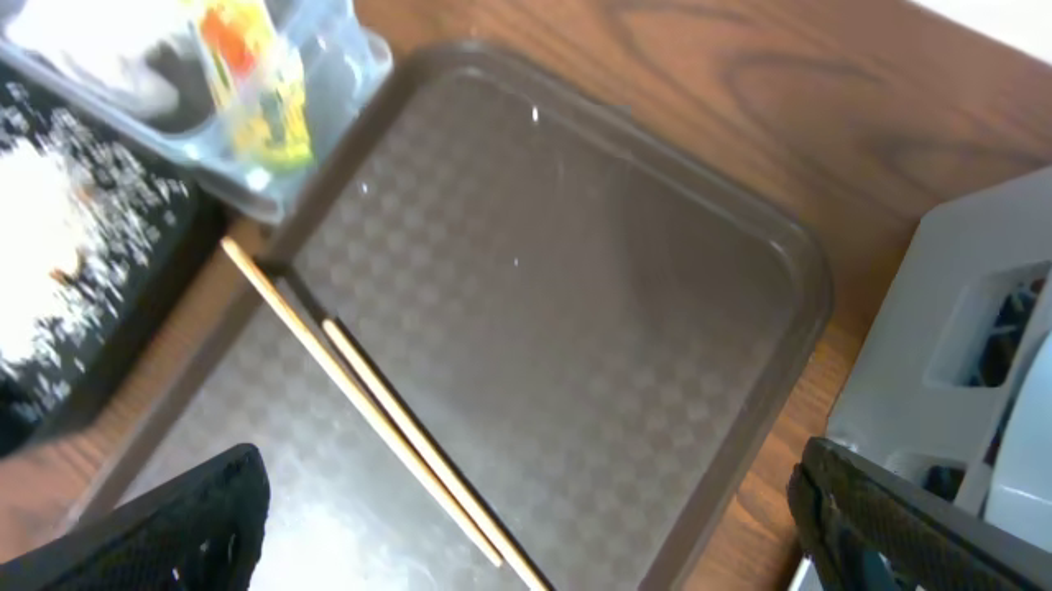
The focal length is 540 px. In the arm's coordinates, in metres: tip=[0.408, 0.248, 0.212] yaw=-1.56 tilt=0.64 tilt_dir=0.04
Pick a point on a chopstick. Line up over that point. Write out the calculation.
Chopstick: at (378, 421)
Going straight down, the gripper lands at: (532, 433)
Error right in the image ≈ -0.089 m
Error up in the image ≈ 0.007 m
Image right, in the arm's axes = (cos(yaw), sin(yaw)) = (cos(-1.56), sin(-1.56)) = (0.011, -1.000)
Image up, in the arm's axes = (-sin(yaw), cos(yaw)) = (1.000, 0.011)
Move = error right · image right + error up · image up = -0.089 · (0.011, -1.000) + 0.007 · (1.000, 0.011) = (0.006, 0.089) m
Target = tip + move = (0.408, 0.248) + (0.006, 0.089) = (0.414, 0.337) m
Distance to move = √(0.006² + 0.089²) = 0.089 m
Lined up before the move (within 0.02 m)? 0.089 ≥ 0.02, so no
